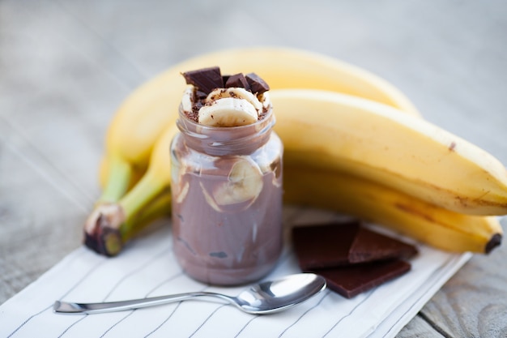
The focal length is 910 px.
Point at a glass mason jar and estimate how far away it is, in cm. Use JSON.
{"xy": [226, 199], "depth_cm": 43.8}
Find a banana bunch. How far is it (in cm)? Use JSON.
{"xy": [321, 155], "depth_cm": 48.3}
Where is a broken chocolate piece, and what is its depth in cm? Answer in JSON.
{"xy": [344, 246], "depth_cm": 47.6}
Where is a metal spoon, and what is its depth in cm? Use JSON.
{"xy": [244, 300], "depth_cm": 44.5}
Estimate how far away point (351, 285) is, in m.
0.452
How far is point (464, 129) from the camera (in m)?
0.563
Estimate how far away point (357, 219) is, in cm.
51.1
